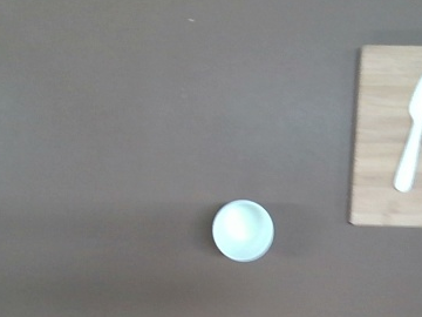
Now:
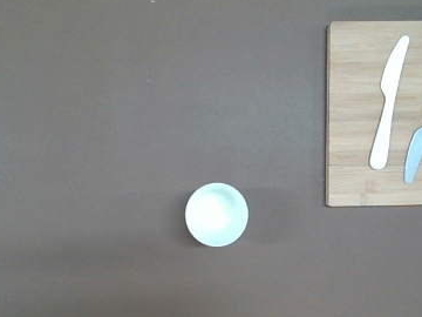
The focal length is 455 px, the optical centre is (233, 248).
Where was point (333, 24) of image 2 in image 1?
[365, 47]
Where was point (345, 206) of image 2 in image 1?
[367, 224]
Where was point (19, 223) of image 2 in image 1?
[57, 226]
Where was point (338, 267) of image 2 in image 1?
[357, 282]
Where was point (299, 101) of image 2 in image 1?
[328, 121]
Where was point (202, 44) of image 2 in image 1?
[236, 62]
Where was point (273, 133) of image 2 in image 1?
[301, 151]
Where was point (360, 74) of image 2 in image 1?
[389, 97]
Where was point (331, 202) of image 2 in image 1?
[354, 220]
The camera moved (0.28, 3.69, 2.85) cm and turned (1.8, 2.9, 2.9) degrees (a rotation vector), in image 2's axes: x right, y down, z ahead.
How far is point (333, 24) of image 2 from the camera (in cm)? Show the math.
In image 1: (365, 47)
Lens distortion: small
Without the rotation = (365, 47) rotated by (-1.8, -2.9, -2.9) degrees = (329, 61)
Parallax in y = 61 - 24 = 37 px
Pixels from centre = 61 - 248 = -187 px
Depth = (focal length * move down - pixels from centre * move ahead) / parallax = (455 * 3.69 - (-187) * 2.85) / 37 = (1678.95 - (-532.95)) / 37 = 2211.9 / 37 = 59.8 cm
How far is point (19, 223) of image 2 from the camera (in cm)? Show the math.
In image 1: (57, 226)
Lens distortion: small
Without the rotation = (57, 226) rotated by (-1.8, -2.9, -2.9) degrees = (30, 250)
Parallax in y = 250 - 223 = 27 px
Pixels from centre = 250 - 248 = 2 px
Depth = (focal length * move down - pixels from centre * move ahead) / parallax = (455 * 3.69 - 2 * 2.85) / 27 = (1678.95 - 5.7) / 27 = 1673.25 / 27 = 62.0 cm
